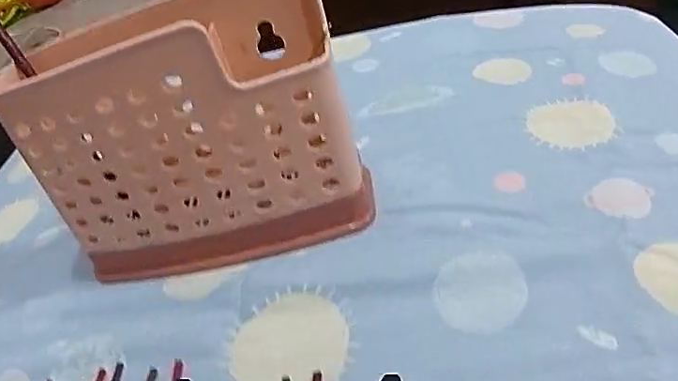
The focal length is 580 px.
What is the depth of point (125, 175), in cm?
30.6
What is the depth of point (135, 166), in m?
0.301
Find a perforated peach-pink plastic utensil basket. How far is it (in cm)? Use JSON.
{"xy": [185, 129], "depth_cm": 28.4}
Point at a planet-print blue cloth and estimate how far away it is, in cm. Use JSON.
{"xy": [601, 285], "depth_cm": 24.9}
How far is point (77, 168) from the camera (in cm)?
30.6
